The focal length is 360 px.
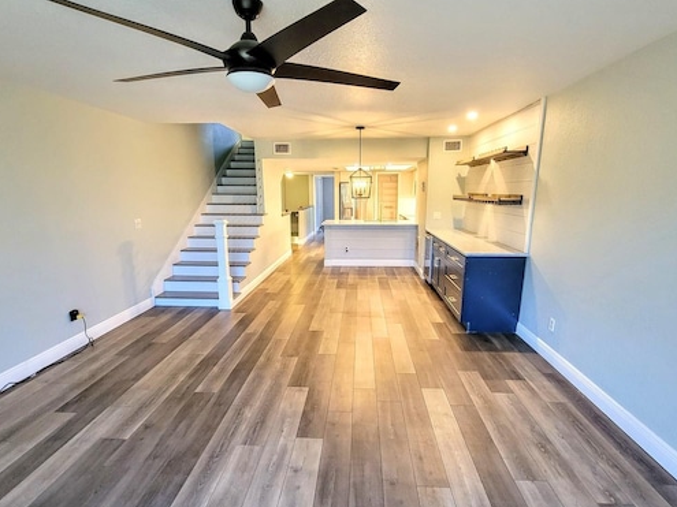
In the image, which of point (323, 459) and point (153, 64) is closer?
point (323, 459)

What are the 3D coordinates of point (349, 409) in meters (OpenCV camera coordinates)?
(0.08, 1.11, 2.49)

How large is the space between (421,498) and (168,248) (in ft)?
15.5

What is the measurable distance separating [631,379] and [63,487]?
11.0 ft

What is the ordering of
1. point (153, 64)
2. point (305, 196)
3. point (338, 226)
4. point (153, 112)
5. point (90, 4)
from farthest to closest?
point (305, 196)
point (338, 226)
point (153, 112)
point (153, 64)
point (90, 4)

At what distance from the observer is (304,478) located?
1.86 metres

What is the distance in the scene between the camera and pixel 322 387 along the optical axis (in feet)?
9.16

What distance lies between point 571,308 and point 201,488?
295 cm

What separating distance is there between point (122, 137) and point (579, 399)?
201 inches

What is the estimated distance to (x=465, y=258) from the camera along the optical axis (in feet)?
12.4

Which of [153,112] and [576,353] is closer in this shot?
[576,353]

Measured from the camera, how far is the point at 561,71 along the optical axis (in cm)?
272

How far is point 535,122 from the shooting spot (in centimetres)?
360

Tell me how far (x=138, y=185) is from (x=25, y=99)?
5.20 feet

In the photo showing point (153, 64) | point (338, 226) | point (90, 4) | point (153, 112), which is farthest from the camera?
point (338, 226)

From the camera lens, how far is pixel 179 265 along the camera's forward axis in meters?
5.32

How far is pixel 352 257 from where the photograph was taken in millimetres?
7455

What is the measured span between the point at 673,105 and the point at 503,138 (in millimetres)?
2489

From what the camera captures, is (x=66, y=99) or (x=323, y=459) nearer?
(x=323, y=459)

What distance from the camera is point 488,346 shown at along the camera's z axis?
3.55 m

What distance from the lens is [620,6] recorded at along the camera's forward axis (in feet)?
5.77

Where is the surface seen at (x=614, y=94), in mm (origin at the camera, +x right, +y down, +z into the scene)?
(1857, -1056, 2477)

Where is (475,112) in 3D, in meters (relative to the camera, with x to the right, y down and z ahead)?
(1.53, -1.56, 4.12)
